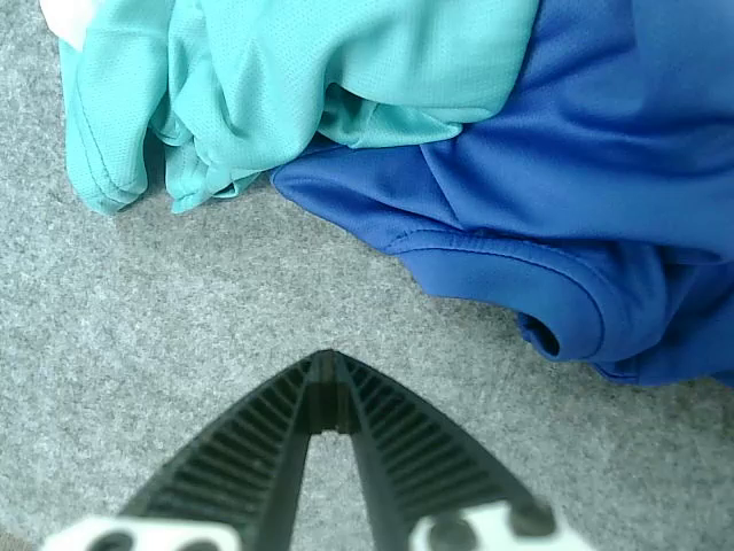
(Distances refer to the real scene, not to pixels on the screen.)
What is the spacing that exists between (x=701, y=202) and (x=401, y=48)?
9.8 centimetres

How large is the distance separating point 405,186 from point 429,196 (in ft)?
0.03

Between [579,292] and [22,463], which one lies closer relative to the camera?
[579,292]

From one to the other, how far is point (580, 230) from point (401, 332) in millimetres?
81

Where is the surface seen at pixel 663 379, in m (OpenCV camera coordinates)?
(0.103, 0.035, 0.179)

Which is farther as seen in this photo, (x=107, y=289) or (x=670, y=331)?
(x=107, y=289)

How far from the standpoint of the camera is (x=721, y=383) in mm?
192

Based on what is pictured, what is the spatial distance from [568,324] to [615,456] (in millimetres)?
81

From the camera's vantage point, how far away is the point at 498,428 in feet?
0.68

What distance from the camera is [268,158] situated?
0.19 meters

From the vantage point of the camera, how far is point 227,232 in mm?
230

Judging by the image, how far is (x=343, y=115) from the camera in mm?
197

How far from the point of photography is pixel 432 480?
0.08 m

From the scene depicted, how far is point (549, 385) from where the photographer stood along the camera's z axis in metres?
0.20

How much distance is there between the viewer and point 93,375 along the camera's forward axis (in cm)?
24.2

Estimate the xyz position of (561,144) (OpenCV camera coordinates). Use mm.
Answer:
(69, -46, 182)
